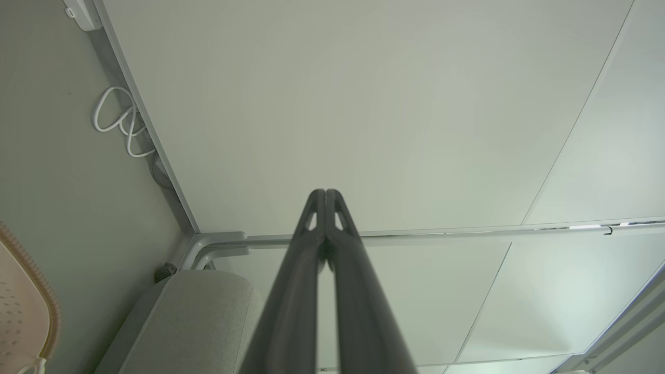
The estimated distance from the pale wall panel at <363, 104> to the spot at <592, 40> is five hundred seventy-five millimetres.
The seat at <197, 311> is at a depth of five hundred eighty-five millimetres.
The spot at <449, 296> and the seat at <197, 311> are one thousand forty-five millimetres apart.
Of the spot at <214, 223> and the pale wall panel at <363, 104>, the one sitting further away is the spot at <214, 223>.
